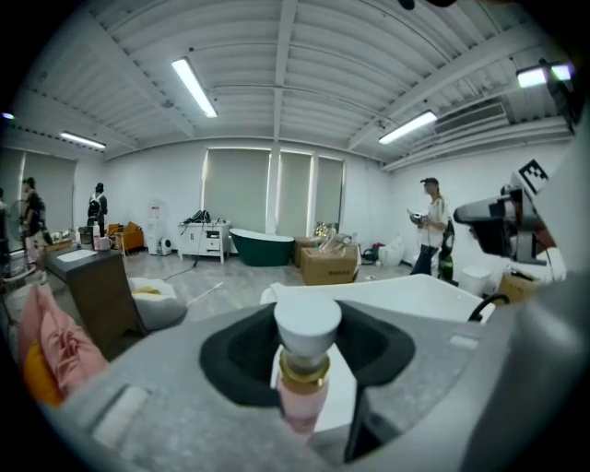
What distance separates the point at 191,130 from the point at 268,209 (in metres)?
2.923

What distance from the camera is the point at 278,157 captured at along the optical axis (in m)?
3.390

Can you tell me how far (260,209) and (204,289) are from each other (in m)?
2.260

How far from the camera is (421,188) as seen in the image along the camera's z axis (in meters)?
3.053

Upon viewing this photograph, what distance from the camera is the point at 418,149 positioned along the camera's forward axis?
2.727m

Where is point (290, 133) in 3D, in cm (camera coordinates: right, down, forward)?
(-26.9, -255.3, 316.8)

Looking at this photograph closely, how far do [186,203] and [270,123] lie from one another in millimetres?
2849

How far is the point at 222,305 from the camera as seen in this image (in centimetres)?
142.7

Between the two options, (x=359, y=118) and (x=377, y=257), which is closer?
(x=359, y=118)

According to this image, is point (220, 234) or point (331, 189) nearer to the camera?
point (220, 234)

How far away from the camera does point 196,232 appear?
260.2 centimetres

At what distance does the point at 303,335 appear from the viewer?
7.6cm

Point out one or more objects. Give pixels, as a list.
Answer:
- bottle [307, 370]
- tub [414, 294]

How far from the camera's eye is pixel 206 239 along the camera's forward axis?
104.86 inches

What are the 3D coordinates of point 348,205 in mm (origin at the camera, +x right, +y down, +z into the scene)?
(1360, -753, 3814)

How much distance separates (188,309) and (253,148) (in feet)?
11.939

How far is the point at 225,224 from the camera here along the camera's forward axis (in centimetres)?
289.8
